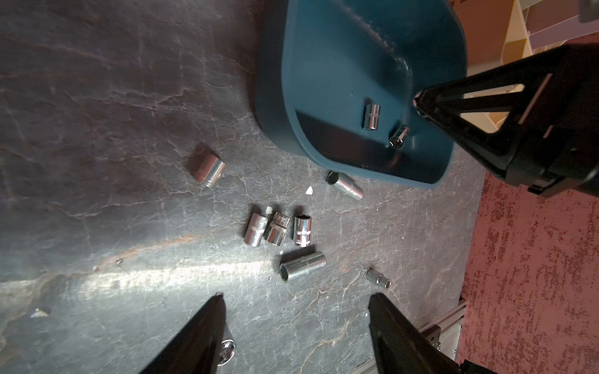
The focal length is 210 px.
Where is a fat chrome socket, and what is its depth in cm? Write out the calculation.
Location: (302, 221)
Opposite edges: (302, 214), (302, 246)
Apparent size = 246 - 214 = 32 px
Actual size ≈ 2.9 cm
Distance = focal length × actual size / apparent size = 210 × 2.9 / 32 = 19.0 cm
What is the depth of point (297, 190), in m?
0.20
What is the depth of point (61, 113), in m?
0.11
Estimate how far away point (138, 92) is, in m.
0.13
